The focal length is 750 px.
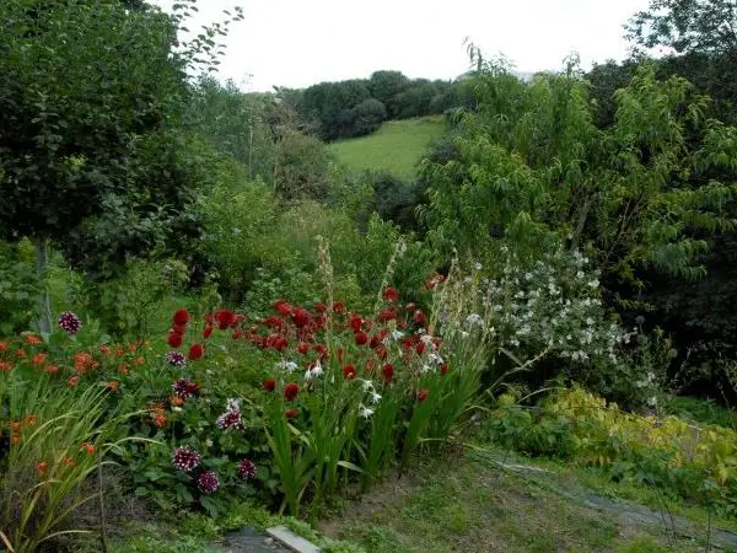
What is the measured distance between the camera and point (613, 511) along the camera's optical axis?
4376 millimetres

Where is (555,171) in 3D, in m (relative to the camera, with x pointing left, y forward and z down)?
(-2.06, 8.28, -1.16)

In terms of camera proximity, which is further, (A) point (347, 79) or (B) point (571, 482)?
(A) point (347, 79)

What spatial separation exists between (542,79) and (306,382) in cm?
586

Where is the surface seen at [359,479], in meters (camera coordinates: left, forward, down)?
(0.05, 4.09, 1.11)

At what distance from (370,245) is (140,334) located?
532 cm

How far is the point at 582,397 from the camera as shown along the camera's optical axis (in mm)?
6608

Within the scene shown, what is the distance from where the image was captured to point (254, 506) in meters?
3.54

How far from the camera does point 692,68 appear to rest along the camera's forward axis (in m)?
12.4

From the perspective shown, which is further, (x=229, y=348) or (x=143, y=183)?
(x=143, y=183)

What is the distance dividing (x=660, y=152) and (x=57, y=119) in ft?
23.5

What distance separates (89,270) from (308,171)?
1856 cm

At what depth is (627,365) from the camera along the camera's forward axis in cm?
794

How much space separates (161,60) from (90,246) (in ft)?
4.77

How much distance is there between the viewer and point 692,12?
12.4 m

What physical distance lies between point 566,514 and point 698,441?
6.83ft

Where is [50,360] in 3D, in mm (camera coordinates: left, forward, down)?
(1544, 3664, 409)

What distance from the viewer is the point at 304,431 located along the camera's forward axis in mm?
3820

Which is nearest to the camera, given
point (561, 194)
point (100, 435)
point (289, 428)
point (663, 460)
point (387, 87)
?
point (100, 435)

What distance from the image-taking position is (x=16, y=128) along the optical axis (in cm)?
523

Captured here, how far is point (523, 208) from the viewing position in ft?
26.2

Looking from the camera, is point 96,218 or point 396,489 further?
point 96,218

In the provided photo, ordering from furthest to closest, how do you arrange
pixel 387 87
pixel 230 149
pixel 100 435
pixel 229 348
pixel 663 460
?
1. pixel 387 87
2. pixel 230 149
3. pixel 663 460
4. pixel 229 348
5. pixel 100 435
